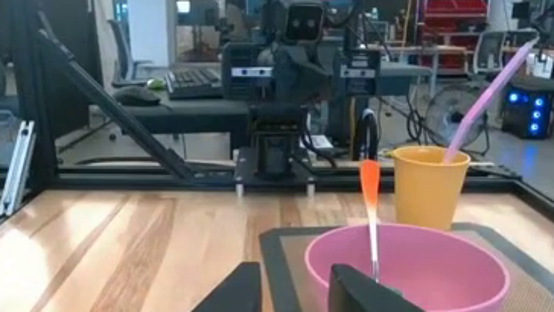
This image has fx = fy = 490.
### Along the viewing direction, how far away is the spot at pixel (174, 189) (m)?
0.760 m.

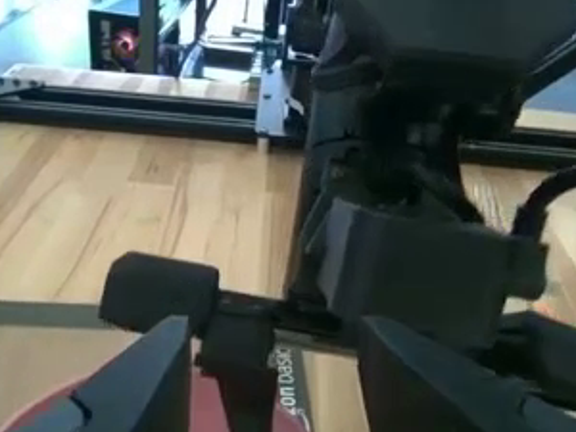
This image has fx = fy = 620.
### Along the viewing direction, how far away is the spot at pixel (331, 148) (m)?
0.235 m.

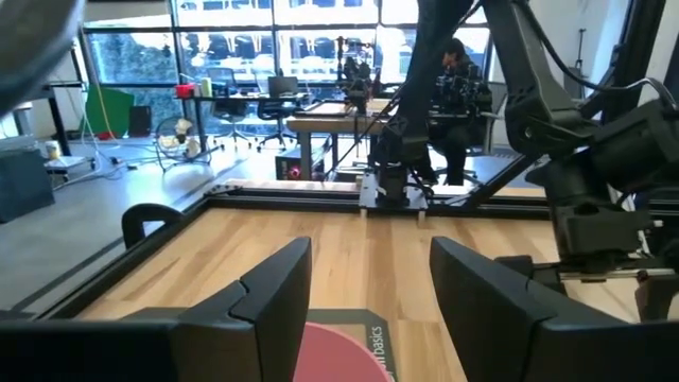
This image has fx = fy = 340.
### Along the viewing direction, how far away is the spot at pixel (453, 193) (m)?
0.706 m.

